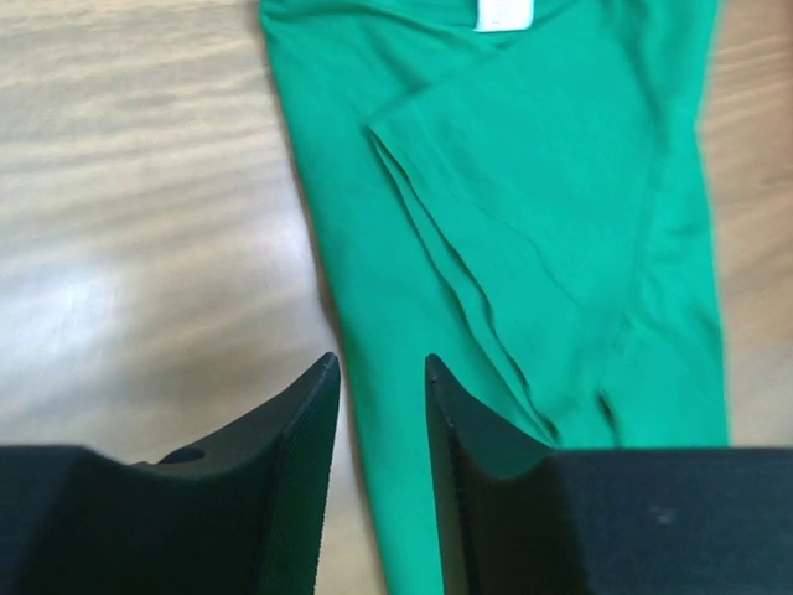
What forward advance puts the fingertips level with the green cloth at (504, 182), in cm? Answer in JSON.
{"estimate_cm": 10.5}
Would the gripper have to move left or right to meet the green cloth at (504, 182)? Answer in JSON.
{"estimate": "right"}
